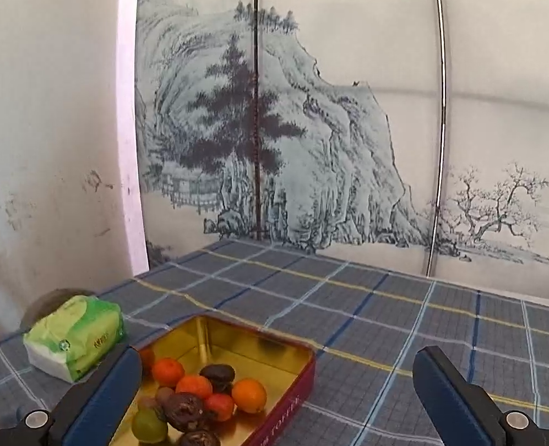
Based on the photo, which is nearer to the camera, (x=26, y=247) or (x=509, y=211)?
(x=509, y=211)

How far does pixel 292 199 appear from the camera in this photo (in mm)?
943

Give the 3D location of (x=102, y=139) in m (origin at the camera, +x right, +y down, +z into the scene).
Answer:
(-0.624, -0.314, 1.100)

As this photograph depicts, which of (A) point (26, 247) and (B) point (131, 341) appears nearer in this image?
(B) point (131, 341)

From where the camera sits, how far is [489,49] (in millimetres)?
624

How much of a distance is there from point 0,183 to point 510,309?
1.35m

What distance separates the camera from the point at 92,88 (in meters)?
1.02

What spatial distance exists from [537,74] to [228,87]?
0.84 m

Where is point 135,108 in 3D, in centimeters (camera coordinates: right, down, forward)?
(-49.5, -41.9, 110.1)

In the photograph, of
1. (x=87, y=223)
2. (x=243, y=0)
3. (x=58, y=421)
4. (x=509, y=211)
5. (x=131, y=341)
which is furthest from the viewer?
(x=87, y=223)

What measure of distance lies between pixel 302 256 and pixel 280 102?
1.375 feet

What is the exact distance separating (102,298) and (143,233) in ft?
2.26

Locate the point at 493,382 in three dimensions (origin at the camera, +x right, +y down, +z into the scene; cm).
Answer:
(29.1, 20.4, 34.3)

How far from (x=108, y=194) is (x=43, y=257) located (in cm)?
34.3

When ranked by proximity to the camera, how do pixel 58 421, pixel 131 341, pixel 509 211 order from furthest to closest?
pixel 509 211 > pixel 131 341 > pixel 58 421

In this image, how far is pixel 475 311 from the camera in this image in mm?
532

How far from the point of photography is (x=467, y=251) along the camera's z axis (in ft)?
2.48

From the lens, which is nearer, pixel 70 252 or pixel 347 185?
pixel 347 185

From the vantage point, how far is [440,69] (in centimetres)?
69.9

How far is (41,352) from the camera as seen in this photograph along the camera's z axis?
0.34 m

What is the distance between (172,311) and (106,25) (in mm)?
1103

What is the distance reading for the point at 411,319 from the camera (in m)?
0.52

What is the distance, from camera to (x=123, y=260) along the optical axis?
124.3 cm
